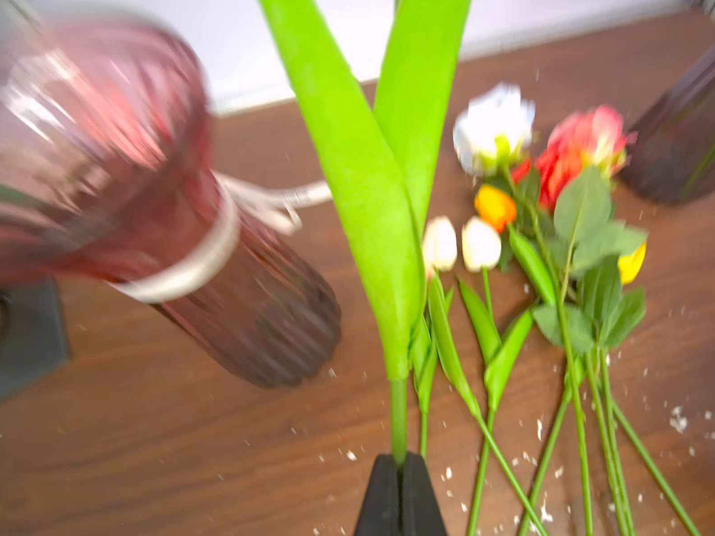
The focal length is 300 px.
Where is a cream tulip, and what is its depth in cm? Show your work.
Position in the image: (482, 241)
Opposite edges: (480, 218), (483, 268)
Span in pixels = sqrt((483 - 480)^2 + (268 - 218)^2) = 50 px
Real span ≈ 4.8 cm
Distance from the camera = focal length * real span / span in pixels = 300 * 4.8 / 50 = 28.8 cm
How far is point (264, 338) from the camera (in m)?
0.19
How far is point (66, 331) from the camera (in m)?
0.30
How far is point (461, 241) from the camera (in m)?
0.31
